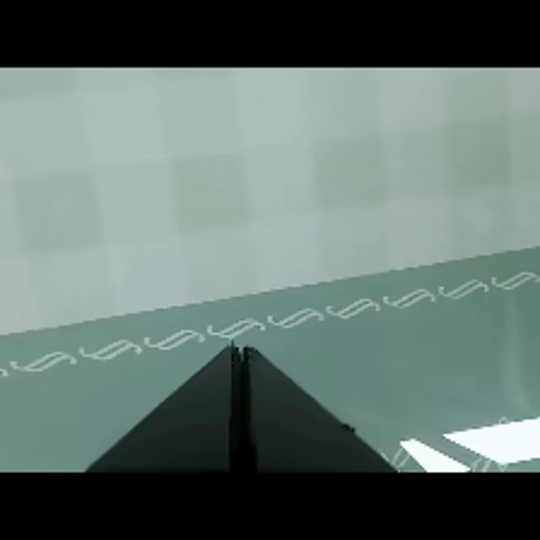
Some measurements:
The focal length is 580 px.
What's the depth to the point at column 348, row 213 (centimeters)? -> 32.3
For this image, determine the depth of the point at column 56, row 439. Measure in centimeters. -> 31.6
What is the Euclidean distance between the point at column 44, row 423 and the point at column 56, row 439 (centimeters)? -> 1.2
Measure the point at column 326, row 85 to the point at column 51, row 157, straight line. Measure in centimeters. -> 14.7
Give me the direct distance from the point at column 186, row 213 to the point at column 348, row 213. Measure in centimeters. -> 9.0
